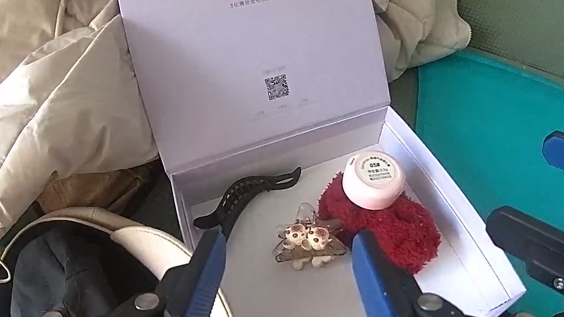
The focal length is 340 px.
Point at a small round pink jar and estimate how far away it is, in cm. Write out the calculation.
Pixel: (374, 179)
Edge pixels: (350, 158), (394, 201)
Size in the image = sqrt((394 - 350)^2 + (201 - 158)^2) = 62 px
Physical size: about 5.0 cm
Distance = focal length * physical size / size in the image = 340 * 5.0 / 62 = 27.4 cm
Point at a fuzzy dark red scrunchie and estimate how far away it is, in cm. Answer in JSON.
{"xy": [395, 225], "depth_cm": 24.6}
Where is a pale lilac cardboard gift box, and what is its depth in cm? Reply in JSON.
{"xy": [452, 198], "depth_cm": 26.9}
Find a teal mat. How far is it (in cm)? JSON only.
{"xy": [502, 133], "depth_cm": 38.3}
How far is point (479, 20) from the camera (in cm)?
50.6
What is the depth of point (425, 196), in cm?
30.6
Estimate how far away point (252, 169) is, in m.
0.313
